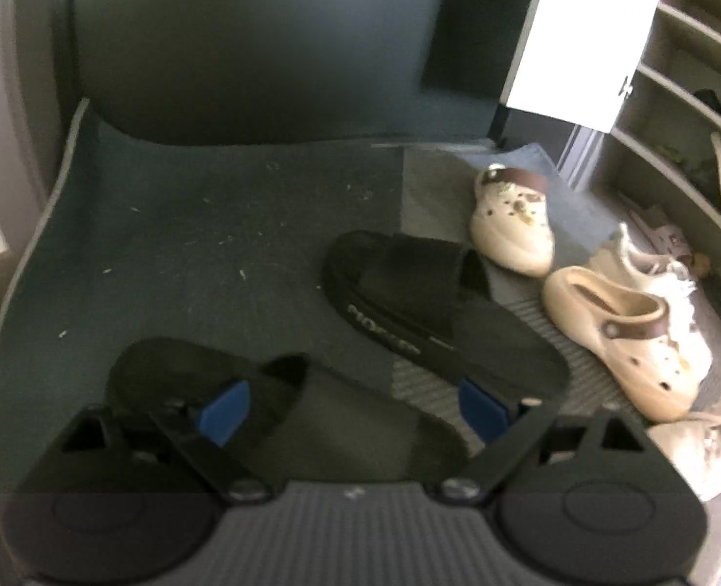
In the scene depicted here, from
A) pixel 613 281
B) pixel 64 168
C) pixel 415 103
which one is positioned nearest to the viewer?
pixel 64 168

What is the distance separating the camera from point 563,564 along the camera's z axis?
0.123 feet

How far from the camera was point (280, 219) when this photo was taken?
42.6 cm

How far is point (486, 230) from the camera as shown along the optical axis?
0.432 m

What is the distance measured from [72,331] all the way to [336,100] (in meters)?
0.509

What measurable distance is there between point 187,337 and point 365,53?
1.644ft

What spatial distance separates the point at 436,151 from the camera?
656 millimetres

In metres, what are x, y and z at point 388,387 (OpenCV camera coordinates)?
(0.023, 0.078, 0.298)

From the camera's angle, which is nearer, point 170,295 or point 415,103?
point 170,295

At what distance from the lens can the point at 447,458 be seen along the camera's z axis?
24.1 cm

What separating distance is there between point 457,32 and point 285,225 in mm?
487

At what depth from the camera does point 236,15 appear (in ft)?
1.233

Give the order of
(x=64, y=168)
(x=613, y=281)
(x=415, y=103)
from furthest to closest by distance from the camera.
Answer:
(x=415, y=103)
(x=613, y=281)
(x=64, y=168)

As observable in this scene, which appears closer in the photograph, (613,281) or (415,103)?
(613,281)

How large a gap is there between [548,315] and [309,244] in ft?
0.955

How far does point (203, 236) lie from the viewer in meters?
0.383

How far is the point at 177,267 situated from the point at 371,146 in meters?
0.411

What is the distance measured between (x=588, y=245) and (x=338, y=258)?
0.449 metres

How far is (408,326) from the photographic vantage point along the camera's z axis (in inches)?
12.44

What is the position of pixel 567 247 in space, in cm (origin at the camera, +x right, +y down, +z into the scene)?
(33.0, -7.4, 51.5)

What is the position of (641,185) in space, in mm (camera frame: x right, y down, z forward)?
(740, -286, 723)

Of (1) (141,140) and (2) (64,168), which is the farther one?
(1) (141,140)

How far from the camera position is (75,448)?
0.062m
